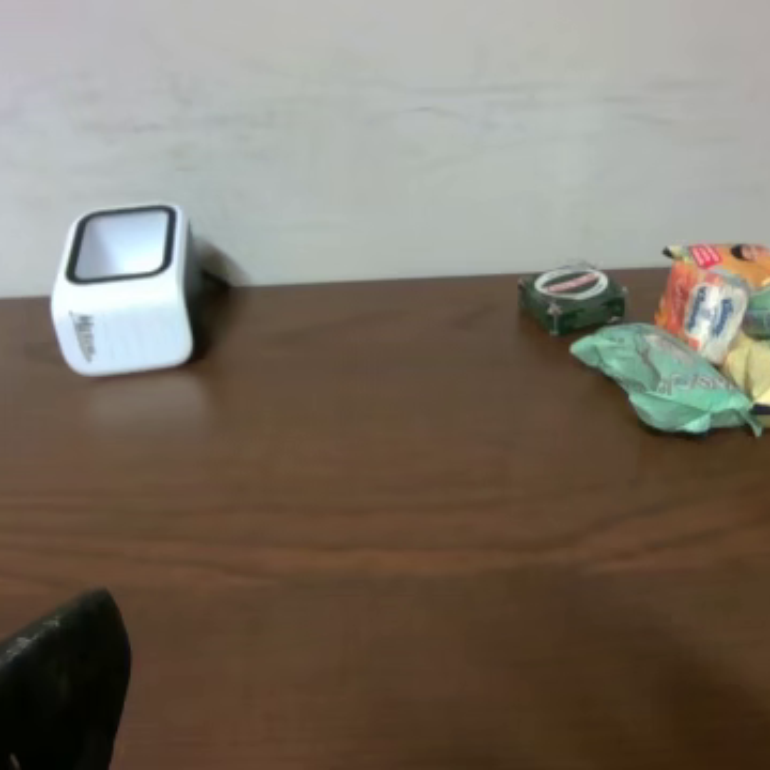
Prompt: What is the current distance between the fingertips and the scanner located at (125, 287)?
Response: Measured at the fingertips, my distance to the scanner located at (125, 287) is 0.434 metres.

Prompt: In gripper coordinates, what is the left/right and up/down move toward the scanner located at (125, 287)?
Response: The alignment correction needed for the scanner located at (125, 287) in gripper coordinates is 0.224 metres left and 0.061 metres down.

